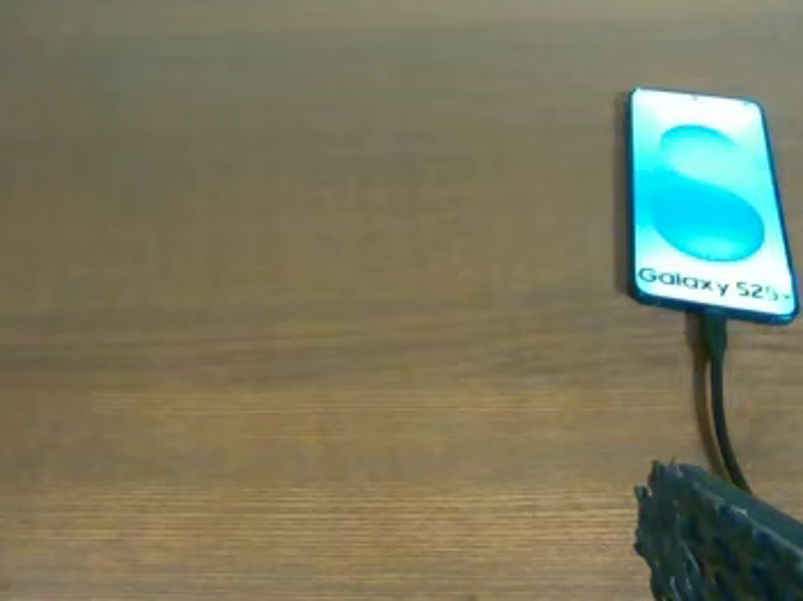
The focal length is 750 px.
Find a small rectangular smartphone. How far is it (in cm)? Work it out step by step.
Position in the image: (707, 235)
Opposite edges: (629, 205), (781, 205)
Apparent span = 781 - 629 = 152 px
Actual span ≈ 7.8 cm
Depth = focal length × actual span / apparent span = 750 × 7.8 / 152 = 38.5 cm
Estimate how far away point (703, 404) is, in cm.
32.9
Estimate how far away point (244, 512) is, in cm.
30.7
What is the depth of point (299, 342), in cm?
35.7
